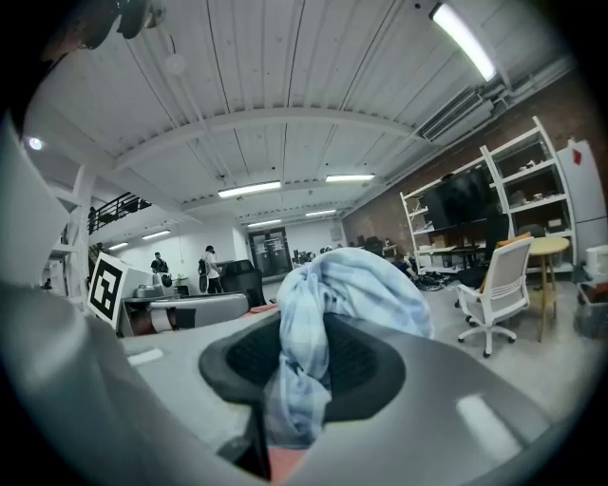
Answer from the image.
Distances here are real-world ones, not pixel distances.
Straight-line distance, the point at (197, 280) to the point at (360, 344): 16.8 ft.
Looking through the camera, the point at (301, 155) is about 8.5 ft away.
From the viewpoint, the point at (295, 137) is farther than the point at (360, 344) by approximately 6.7 ft.
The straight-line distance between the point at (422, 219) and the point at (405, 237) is 3.2 ft.
